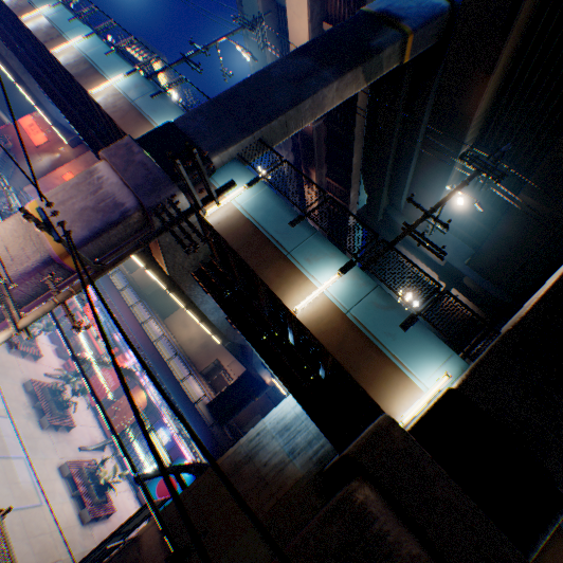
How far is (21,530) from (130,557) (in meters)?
6.13

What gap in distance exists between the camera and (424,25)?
15.1m

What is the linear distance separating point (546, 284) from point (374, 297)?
4.96 m

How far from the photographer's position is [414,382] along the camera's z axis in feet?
29.0

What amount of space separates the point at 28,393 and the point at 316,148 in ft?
97.0

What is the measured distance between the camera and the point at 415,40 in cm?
1531

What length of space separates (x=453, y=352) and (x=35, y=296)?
529 inches

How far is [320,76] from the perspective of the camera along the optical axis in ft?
46.4

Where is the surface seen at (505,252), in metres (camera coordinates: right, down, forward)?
(14.76, -1.90, 21.33)

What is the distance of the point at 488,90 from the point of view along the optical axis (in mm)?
16300

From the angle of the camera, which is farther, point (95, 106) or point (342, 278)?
point (95, 106)

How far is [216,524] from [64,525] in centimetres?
1022

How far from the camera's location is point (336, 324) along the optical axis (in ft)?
32.4

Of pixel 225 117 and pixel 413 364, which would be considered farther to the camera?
pixel 225 117

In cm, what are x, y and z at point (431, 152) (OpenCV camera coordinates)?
(973, -828, 2125)

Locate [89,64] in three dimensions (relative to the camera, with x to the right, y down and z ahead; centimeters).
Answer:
(-978, -1117, 1803)

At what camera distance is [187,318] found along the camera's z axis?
5710 centimetres

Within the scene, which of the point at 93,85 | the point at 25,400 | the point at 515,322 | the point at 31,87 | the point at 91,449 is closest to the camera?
the point at 515,322

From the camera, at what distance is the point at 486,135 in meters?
19.1

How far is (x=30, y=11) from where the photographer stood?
70.9 ft

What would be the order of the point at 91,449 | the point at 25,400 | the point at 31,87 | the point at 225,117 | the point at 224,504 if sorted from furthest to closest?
the point at 31,87 → the point at 91,449 → the point at 25,400 → the point at 224,504 → the point at 225,117

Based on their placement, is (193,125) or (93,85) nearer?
(193,125)

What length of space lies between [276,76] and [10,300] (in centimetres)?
1267
